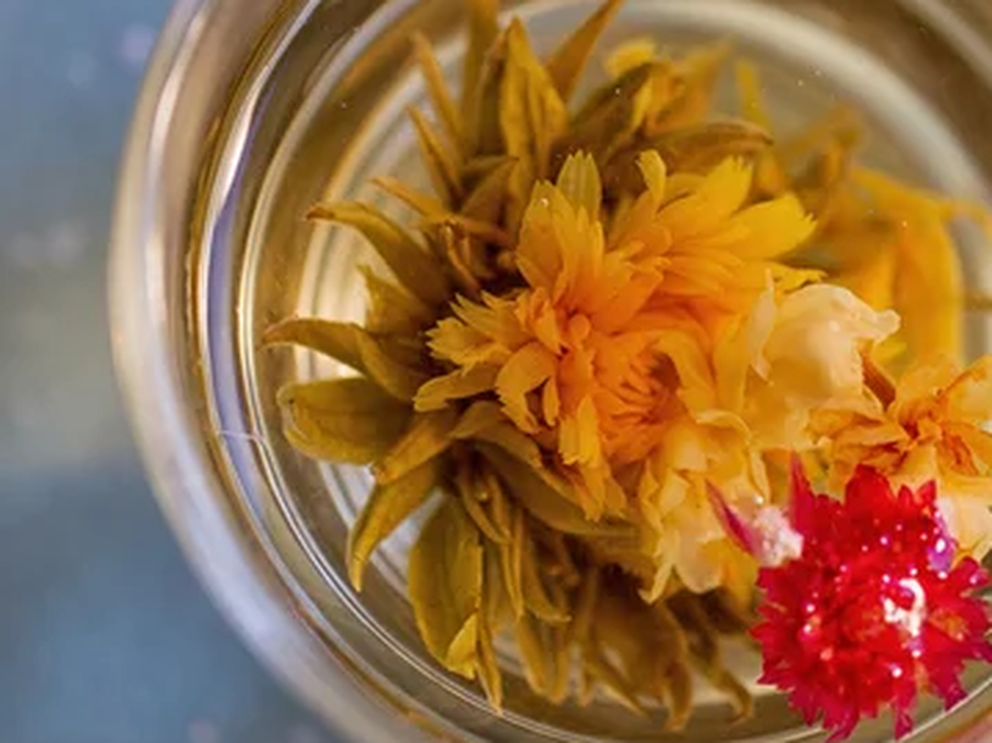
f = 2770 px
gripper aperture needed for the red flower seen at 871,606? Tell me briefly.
Roughly 0.7in.
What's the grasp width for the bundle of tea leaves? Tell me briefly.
About 2.0in.
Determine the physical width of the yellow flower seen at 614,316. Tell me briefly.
Something like 1.0in.
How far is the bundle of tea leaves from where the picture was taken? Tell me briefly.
8.3in.
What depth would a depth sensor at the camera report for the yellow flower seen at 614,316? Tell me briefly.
Estimated at 8.2in.
